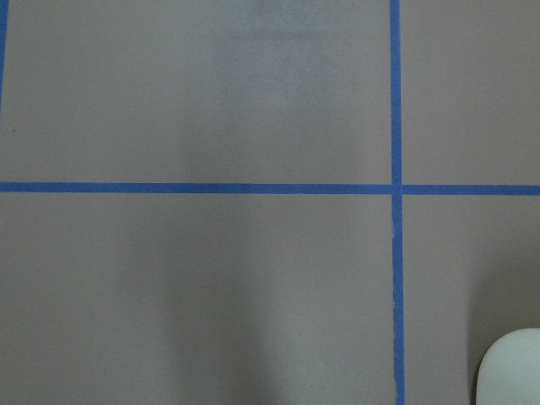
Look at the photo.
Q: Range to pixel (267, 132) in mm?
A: 388 mm.
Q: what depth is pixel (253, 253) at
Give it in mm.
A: 380 mm.
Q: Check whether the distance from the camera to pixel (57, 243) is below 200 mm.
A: No.
